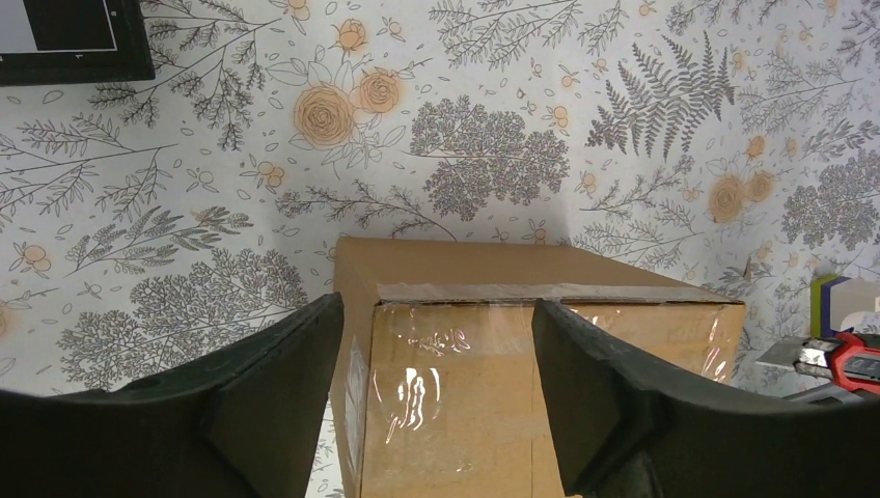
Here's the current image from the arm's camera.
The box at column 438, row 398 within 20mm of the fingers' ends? no
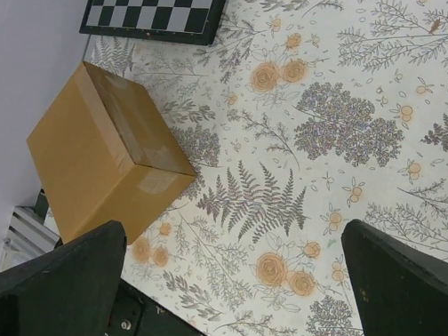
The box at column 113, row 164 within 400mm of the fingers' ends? yes
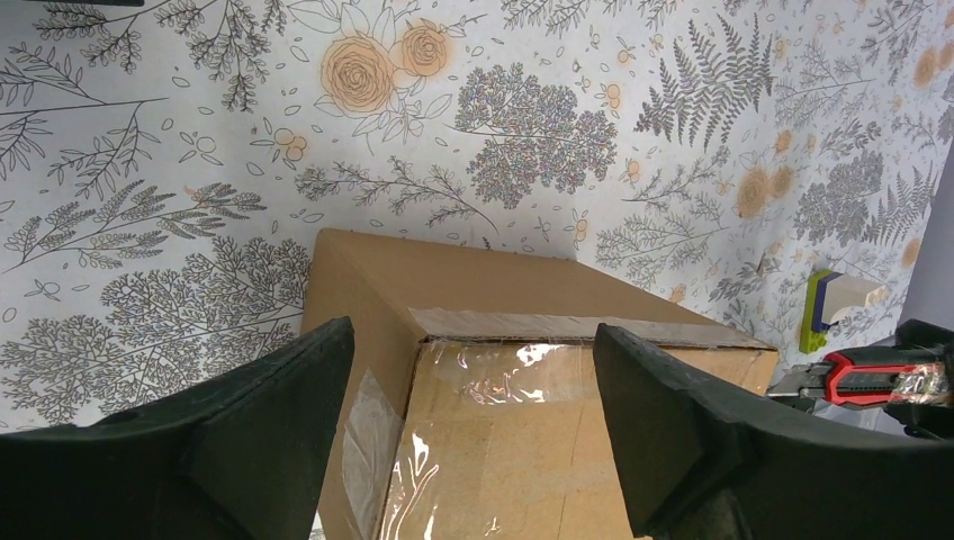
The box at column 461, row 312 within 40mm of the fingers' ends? yes
